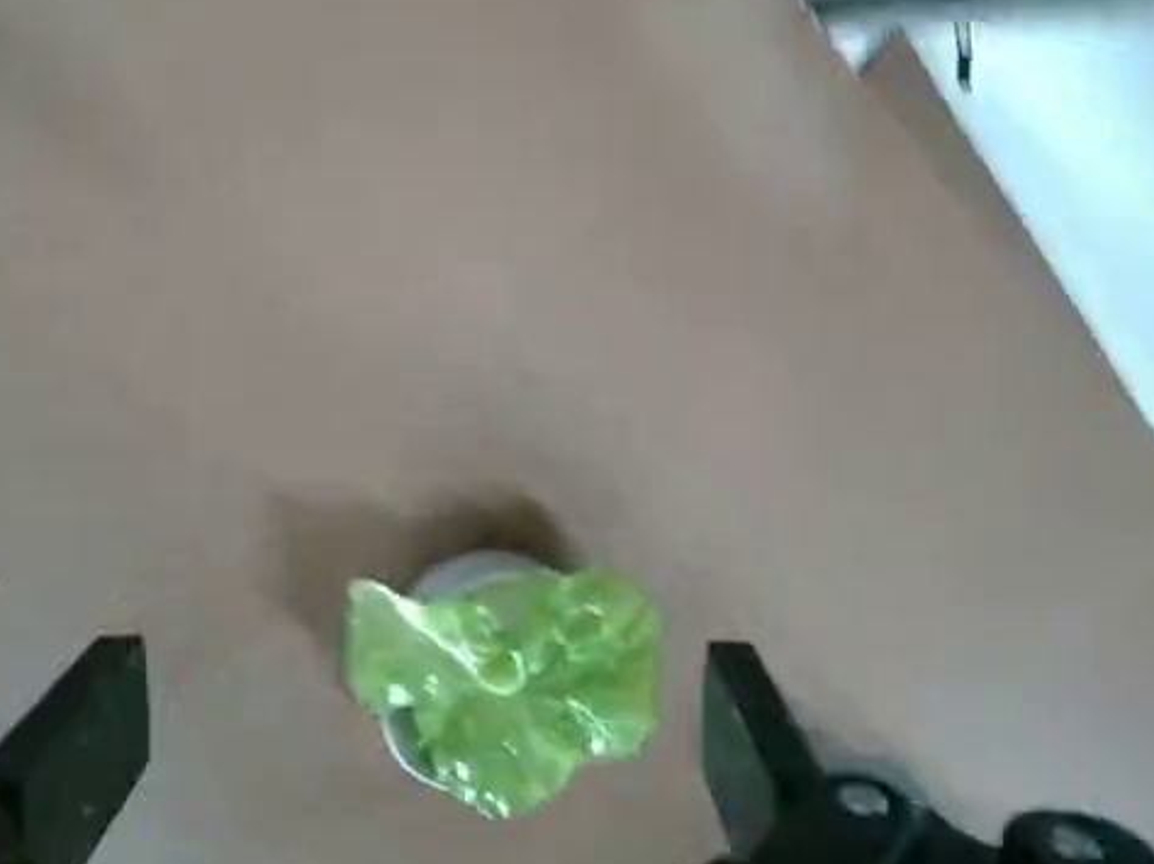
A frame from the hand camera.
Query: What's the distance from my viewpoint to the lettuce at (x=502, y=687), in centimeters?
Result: 41.0
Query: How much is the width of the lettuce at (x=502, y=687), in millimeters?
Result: 137
